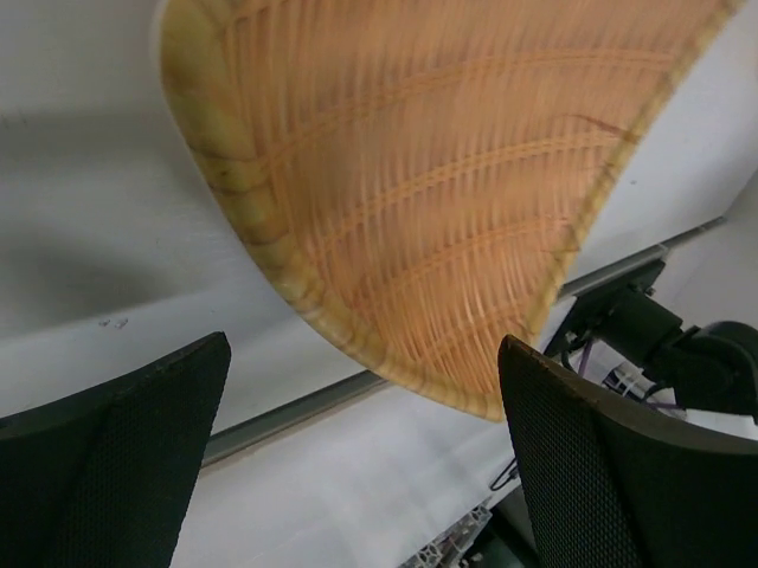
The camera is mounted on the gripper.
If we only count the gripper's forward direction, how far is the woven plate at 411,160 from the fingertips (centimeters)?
6.1 centimetres

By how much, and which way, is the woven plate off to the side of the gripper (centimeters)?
Right 1.7 centimetres

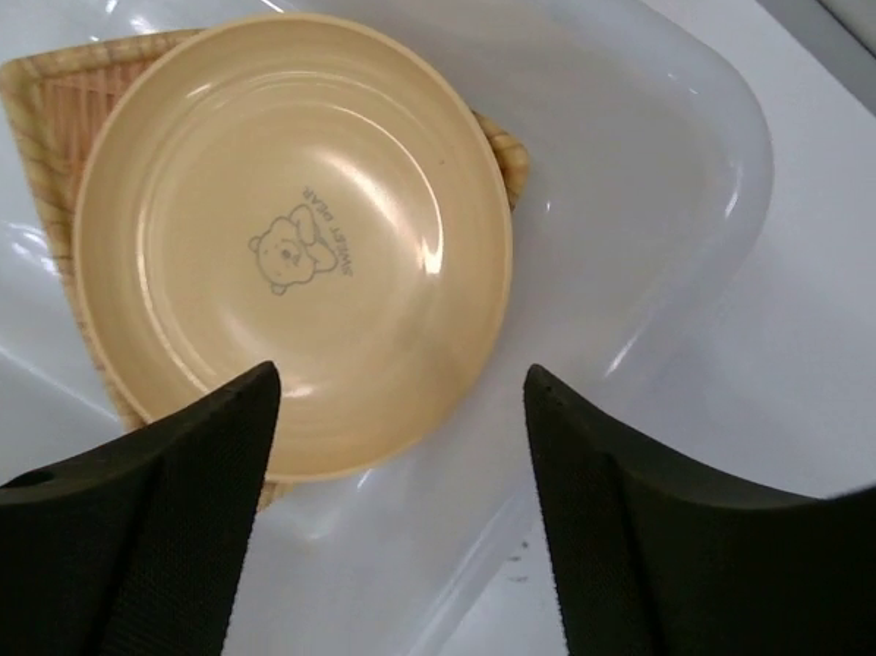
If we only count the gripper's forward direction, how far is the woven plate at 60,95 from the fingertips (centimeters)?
14.5 centimetres

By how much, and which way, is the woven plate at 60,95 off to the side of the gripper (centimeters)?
Left 15.3 centimetres

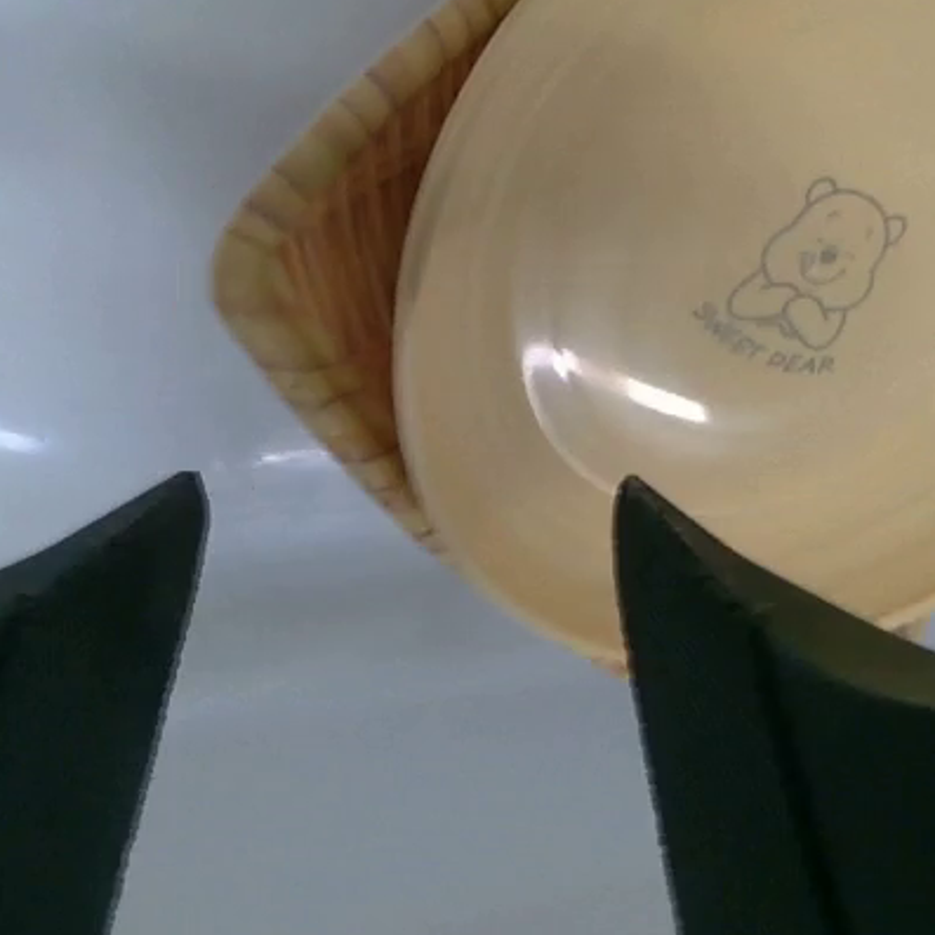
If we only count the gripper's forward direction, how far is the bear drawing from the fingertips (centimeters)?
7.0 centimetres

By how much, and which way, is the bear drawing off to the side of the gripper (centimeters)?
Right 9.0 centimetres

